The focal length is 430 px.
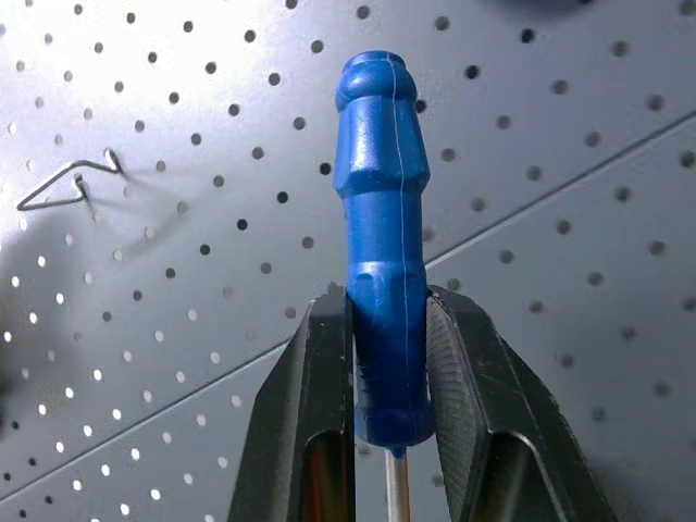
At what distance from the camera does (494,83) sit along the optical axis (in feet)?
0.615

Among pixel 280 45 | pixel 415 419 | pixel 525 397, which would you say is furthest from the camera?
pixel 280 45

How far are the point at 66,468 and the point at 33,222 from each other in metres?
0.161

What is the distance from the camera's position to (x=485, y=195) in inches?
7.55

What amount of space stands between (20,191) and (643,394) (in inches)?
14.07

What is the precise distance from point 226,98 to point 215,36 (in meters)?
0.033

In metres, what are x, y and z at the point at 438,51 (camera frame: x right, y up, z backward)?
(0.041, 0.096, -0.193)

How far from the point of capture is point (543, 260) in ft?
0.613

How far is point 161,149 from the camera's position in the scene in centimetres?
23.6

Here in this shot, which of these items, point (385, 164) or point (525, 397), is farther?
point (385, 164)

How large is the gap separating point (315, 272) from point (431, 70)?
11.0 centimetres

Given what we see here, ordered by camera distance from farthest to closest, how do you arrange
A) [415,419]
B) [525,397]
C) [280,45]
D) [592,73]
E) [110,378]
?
[110,378], [280,45], [592,73], [415,419], [525,397]

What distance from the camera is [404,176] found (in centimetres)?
9.5

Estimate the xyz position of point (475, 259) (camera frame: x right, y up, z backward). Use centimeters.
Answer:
(5.8, 0.2, -19.5)

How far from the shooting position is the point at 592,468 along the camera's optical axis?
189 millimetres

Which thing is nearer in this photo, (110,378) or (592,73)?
(592,73)

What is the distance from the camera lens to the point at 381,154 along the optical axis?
95 mm

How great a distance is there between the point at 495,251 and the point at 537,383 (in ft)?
0.433

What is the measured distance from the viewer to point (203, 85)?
227 millimetres

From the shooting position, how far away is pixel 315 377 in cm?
6.9

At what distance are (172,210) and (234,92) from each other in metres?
0.072

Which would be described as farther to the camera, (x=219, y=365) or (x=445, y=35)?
(x=219, y=365)

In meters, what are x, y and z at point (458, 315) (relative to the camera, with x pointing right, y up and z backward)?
(0.022, -0.010, -0.084)
